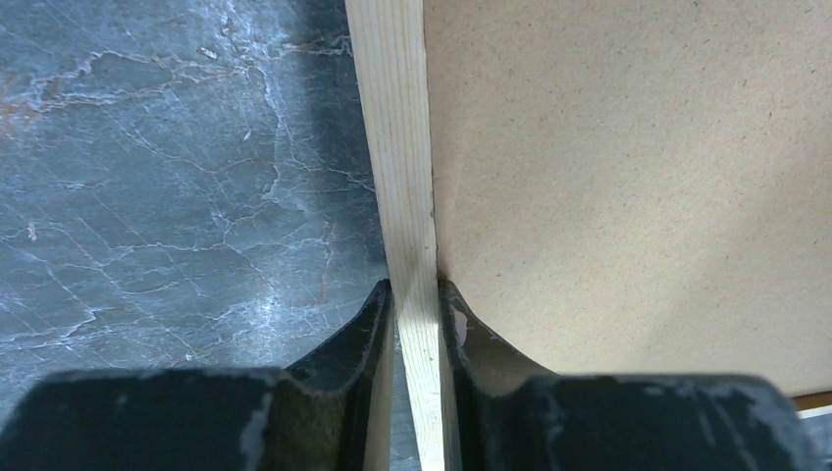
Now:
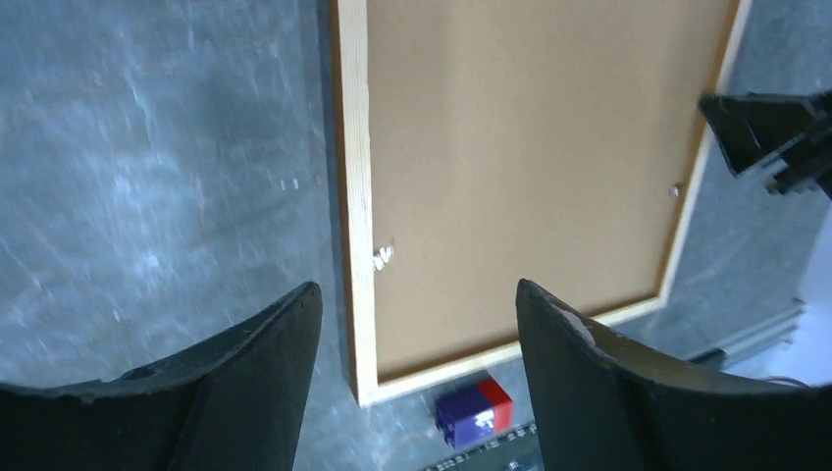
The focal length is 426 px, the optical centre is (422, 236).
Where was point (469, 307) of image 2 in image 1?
hidden
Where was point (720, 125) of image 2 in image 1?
out of view
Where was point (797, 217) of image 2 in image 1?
out of view
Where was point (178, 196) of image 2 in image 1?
[299, 246]
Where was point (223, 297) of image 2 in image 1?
hidden
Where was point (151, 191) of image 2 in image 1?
[263, 235]
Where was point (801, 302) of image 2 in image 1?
out of view
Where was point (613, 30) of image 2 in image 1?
out of view
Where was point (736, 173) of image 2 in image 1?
out of view
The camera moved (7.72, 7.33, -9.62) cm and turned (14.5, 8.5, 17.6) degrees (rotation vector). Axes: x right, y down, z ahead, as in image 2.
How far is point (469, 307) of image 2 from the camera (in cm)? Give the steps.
Same point in image 1: hidden, so can't triangulate
Depth ≈ 34.6 cm
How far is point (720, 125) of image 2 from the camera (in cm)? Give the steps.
Same point in image 1: out of view, so can't triangulate
Depth ≈ 34.6 cm
